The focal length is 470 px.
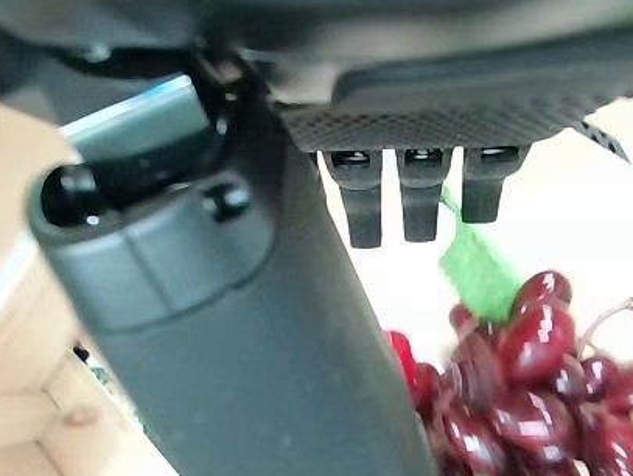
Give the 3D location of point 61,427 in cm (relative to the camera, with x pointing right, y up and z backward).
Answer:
(-16.4, -12.3, -30.8)

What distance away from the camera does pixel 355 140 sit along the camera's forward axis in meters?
0.081

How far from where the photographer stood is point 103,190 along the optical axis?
62 millimetres

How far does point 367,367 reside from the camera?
73 millimetres

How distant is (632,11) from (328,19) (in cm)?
3.0

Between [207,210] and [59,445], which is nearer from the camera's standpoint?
[207,210]

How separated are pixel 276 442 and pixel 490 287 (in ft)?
0.431

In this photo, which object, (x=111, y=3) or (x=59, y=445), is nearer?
(x=111, y=3)

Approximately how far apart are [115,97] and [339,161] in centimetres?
6.6

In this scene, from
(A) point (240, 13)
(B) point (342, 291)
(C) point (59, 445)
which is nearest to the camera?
(A) point (240, 13)

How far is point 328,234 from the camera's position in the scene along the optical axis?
0.070 metres

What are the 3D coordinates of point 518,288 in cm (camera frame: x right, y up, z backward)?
(7.4, -1.8, -16.6)

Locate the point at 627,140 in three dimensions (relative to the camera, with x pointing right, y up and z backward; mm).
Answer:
(108, 34, -159)

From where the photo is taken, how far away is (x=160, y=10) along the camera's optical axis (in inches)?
2.01

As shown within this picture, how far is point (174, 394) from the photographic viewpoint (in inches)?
2.48

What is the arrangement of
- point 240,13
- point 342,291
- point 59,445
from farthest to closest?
point 59,445 → point 342,291 → point 240,13

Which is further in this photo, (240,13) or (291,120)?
(291,120)

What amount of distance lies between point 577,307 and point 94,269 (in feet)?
0.534

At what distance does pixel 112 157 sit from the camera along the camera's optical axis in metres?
0.060

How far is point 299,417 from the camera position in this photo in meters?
0.067

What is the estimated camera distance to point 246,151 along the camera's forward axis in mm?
59
